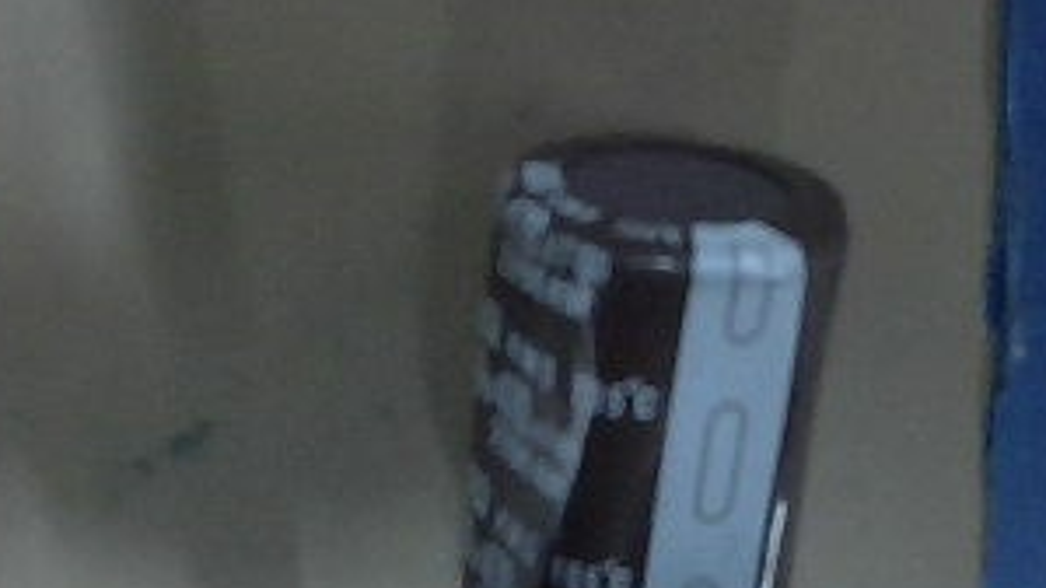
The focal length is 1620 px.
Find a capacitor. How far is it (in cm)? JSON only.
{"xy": [666, 271], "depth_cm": 12.4}
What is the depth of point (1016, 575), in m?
0.171
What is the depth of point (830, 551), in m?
0.168
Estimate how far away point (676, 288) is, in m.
0.124
